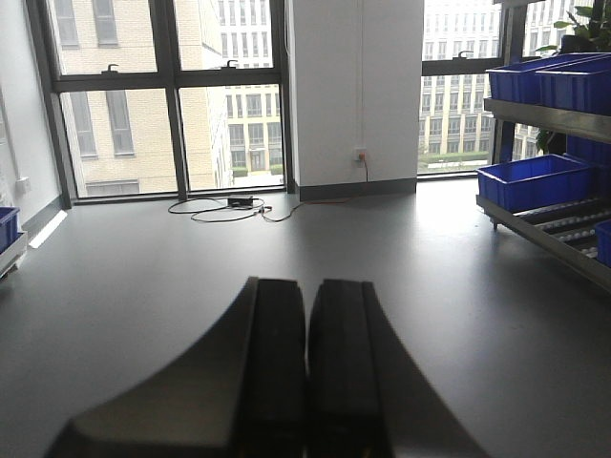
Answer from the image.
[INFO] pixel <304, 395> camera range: 8 cm
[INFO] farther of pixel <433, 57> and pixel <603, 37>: Pixel <433, 57>
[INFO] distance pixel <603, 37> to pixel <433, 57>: 106 cm
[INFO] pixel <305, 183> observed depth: 331 cm
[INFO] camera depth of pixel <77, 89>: 335 cm
